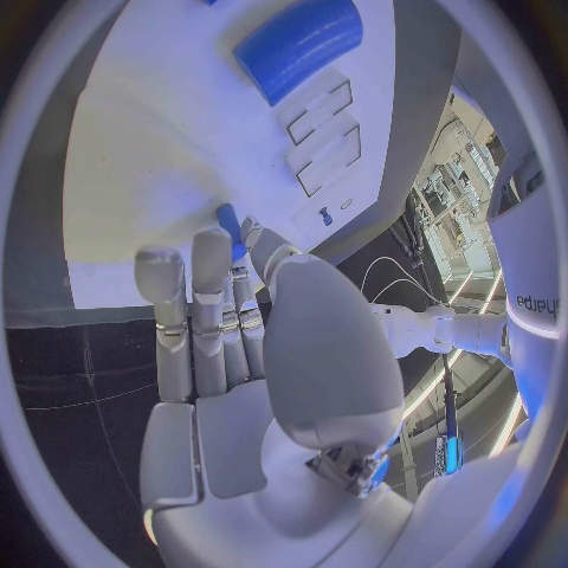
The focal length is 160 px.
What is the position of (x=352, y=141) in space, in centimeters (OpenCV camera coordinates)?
(6.6, -10.2, 11.2)

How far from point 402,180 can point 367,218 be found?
0.394ft

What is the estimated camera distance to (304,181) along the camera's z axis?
0.438 feet

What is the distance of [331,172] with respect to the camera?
0.14m

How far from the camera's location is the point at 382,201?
1.045ft

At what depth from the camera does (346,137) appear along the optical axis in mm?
108

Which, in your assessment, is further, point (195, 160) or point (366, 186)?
point (366, 186)

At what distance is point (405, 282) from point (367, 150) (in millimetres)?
646

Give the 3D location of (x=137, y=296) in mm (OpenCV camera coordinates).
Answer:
(-209, 16, 182)

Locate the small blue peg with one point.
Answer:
[230,228]

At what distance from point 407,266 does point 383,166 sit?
0.59 metres

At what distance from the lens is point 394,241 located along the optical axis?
624 mm

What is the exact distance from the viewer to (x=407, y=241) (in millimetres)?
614

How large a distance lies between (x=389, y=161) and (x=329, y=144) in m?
0.17

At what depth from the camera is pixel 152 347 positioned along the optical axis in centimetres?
55.4

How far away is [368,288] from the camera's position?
0.66 m

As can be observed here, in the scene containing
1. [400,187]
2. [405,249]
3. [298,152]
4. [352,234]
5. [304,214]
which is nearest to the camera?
[298,152]

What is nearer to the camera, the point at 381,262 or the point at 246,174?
the point at 246,174
